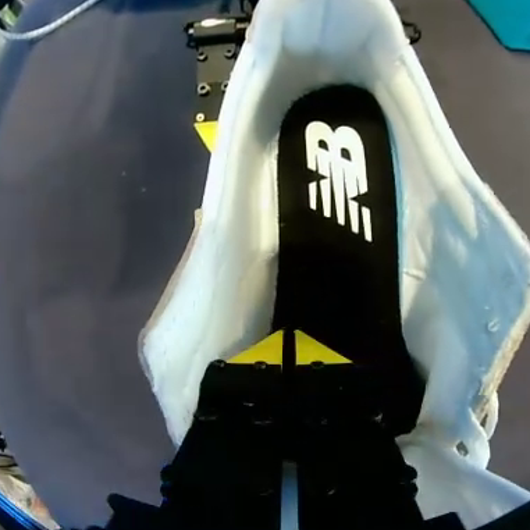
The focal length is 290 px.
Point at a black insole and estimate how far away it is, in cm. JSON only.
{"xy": [337, 210], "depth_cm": 13.3}
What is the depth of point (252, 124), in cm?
11.0
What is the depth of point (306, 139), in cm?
14.0
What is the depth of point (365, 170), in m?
0.130
